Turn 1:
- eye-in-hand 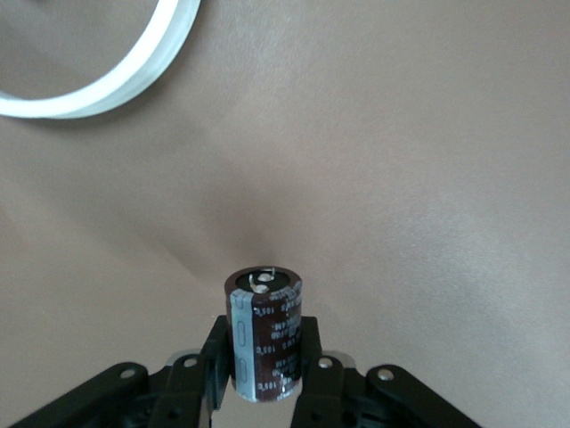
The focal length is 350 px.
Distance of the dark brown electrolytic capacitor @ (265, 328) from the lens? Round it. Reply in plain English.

About 5 inches from the camera.

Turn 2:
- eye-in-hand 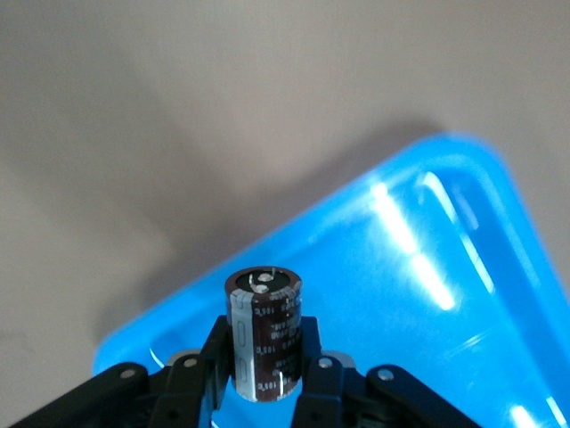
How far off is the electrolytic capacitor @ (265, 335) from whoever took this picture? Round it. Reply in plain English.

The camera is 5 inches from the electrolytic capacitor @ (265, 335).

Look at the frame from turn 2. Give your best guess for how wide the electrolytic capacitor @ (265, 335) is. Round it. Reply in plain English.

My estimate is 1 inch.

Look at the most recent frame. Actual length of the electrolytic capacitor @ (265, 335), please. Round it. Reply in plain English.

Roughly 2 inches.

